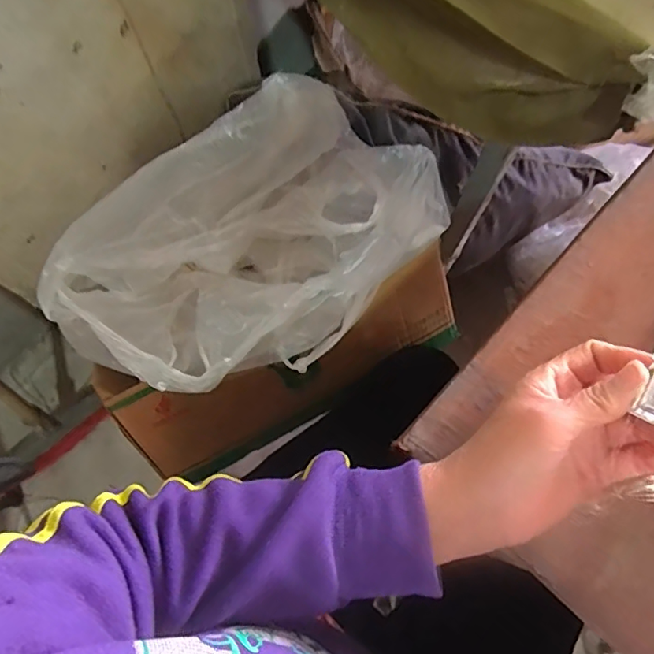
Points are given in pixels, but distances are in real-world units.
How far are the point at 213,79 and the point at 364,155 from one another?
0.875 feet

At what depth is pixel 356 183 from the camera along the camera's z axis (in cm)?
60.9

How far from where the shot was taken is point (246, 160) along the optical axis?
512 mm

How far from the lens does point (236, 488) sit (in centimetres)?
31.1

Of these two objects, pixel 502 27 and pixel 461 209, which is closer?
pixel 502 27

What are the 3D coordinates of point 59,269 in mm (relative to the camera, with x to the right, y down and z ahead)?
(-257, -55, 496)

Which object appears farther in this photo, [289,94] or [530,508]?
[289,94]

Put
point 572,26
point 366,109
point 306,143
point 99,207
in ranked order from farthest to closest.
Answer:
point 366,109 → point 306,143 → point 99,207 → point 572,26

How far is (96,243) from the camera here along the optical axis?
0.492 meters

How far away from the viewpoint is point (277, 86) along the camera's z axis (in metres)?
0.487

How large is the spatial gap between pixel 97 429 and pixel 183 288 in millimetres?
639

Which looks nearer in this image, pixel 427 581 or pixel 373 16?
pixel 427 581

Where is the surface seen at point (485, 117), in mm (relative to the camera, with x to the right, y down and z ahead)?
(159, -210, 515)

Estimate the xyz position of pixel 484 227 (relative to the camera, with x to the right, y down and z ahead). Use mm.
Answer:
(270, -171, 883)

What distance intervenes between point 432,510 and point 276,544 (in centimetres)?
8.3

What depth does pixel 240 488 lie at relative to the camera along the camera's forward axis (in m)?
0.309

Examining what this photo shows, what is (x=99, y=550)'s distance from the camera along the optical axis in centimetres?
25.5

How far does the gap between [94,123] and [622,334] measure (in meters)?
0.583

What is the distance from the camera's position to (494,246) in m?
0.920

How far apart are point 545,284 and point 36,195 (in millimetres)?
556

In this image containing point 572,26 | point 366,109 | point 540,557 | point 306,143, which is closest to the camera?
point 540,557

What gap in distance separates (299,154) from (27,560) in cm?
44.6

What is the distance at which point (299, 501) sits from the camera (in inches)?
10.90
